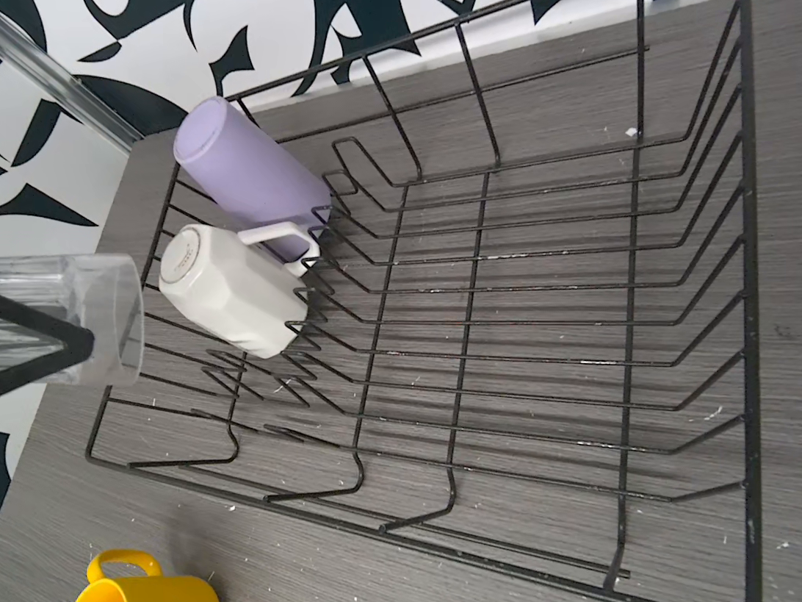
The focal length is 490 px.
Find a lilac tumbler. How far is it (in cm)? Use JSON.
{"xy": [253, 178], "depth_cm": 40.0}
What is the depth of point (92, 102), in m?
0.732
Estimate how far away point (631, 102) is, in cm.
38.9
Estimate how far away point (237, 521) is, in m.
0.447
